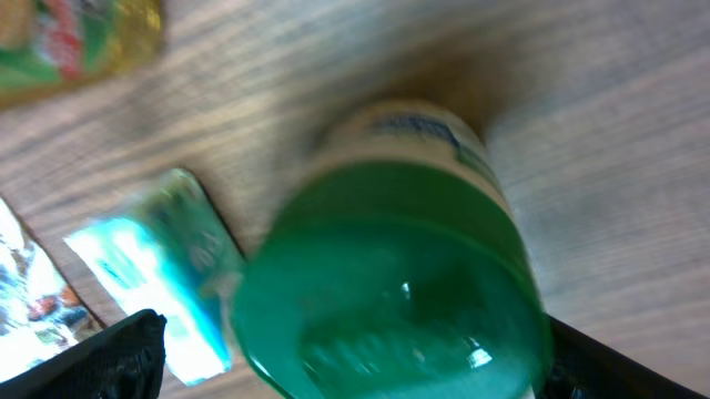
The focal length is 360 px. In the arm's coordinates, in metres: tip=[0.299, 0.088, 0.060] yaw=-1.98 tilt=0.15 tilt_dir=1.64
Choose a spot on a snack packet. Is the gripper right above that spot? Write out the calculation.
Snack packet: at (159, 253)
Going straight down, the gripper lands at: (351, 329)
Error right in the image ≈ -0.074 m
Error up in the image ≈ -0.004 m
Image right, in the arm's axes = (cos(yaw), sin(yaw)) = (cos(-1.98), sin(-1.98)) = (-0.398, -0.917)
Image up, in the arm's axes = (-sin(yaw), cos(yaw)) = (0.917, -0.398)
Move = error right · image right + error up · image up = -0.074 · (-0.398, -0.917) + (-0.004) · (0.917, -0.398) = (0.026, 0.069) m
New position = tip + move = (0.299, 0.088) + (0.026, 0.069) = (0.325, 0.157) m
Distance to move = √(0.026² + 0.069²) = 0.074 m
Lined up (within 0.02 m)? 0.074 ≥ 0.02, so no
